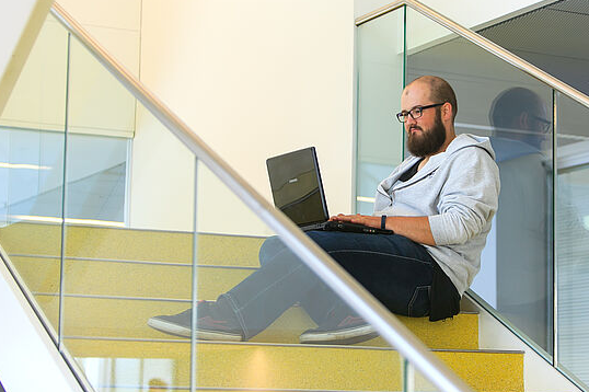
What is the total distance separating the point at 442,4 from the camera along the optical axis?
4.77 meters

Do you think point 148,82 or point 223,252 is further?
point 148,82

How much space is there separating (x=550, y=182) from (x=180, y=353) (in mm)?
1768

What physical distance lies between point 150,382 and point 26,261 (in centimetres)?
93

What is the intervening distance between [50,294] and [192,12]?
141 inches

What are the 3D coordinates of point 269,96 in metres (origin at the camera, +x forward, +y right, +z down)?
(5.10, -0.15, -0.58)

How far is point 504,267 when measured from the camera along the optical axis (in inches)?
131

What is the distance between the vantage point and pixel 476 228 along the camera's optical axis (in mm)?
2899

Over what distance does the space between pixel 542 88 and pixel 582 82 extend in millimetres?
2648

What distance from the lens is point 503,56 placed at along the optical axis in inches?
137

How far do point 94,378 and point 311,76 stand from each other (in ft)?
9.52

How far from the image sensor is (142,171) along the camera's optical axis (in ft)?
7.01

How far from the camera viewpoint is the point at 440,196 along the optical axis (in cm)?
308

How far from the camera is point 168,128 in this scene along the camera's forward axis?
1991 millimetres

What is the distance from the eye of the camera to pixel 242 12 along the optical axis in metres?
5.36

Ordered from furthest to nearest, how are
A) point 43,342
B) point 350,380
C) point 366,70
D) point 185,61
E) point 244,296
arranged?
point 185,61, point 366,70, point 43,342, point 244,296, point 350,380

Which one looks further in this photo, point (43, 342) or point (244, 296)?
point (43, 342)

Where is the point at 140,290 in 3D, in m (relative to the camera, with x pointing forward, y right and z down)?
(2.09, -0.37, 0.23)

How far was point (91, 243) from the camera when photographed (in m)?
2.34

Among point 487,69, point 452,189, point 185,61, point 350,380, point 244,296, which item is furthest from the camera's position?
point 185,61

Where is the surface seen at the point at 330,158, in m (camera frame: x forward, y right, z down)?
(4.69, 0.19, -0.20)

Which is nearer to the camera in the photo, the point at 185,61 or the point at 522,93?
the point at 522,93

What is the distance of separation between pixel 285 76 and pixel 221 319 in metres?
3.45
